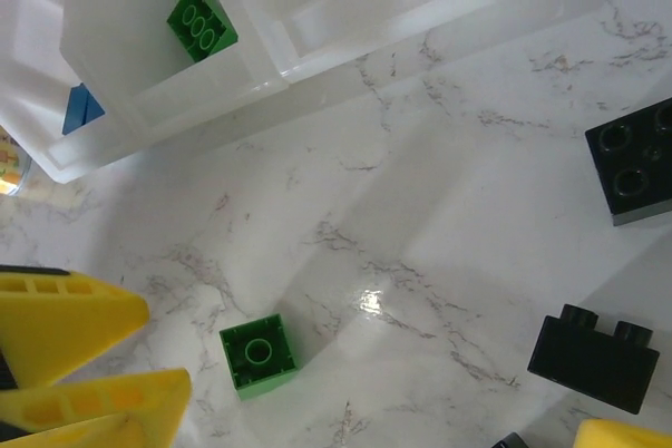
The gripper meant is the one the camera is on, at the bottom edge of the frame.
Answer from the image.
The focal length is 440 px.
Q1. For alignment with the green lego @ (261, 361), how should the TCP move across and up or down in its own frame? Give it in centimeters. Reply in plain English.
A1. To line the gripper up with the green lego @ (261, 361) in its own frame, it should move 4.9 cm left and 5.9 cm down.

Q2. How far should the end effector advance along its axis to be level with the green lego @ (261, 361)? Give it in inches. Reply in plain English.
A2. The fingertips would draw even with the green lego @ (261, 361) after a forward move of 4.3 in.

